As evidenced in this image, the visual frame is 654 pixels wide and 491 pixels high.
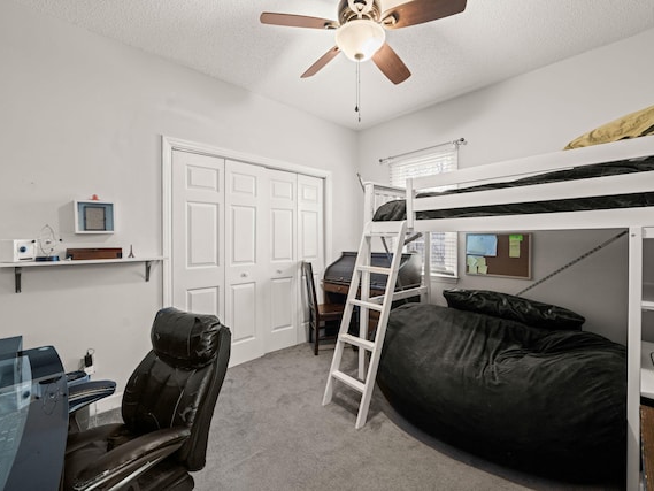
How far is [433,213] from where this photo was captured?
2.22 metres

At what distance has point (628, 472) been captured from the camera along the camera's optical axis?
1.43m

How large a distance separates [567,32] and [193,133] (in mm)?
3113

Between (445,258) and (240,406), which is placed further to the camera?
(445,258)

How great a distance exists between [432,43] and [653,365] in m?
2.56

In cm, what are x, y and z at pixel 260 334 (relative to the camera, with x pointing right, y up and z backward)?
(-74, -98, -336)

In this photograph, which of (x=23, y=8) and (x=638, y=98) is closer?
(x=23, y=8)

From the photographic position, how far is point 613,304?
2452 millimetres

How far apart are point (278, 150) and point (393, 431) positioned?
114 inches

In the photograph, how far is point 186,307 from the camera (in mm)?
2779

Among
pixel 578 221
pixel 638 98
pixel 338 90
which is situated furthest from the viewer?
pixel 338 90

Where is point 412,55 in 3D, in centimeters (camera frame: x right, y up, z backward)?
(71, 159, -256)

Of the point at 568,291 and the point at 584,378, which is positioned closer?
the point at 584,378

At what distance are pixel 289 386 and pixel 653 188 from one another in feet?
8.71

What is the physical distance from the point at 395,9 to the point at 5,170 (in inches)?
102

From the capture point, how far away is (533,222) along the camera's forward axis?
172cm

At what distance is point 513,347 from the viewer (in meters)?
2.17

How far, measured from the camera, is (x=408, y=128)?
3758 mm

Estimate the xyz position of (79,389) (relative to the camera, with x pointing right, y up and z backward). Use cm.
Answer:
(-112, -65, -137)

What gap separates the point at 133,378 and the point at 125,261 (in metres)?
1.21

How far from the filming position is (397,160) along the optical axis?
154 inches

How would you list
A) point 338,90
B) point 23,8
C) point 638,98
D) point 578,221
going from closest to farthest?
1. point 578,221
2. point 23,8
3. point 638,98
4. point 338,90

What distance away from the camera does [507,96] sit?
298 centimetres
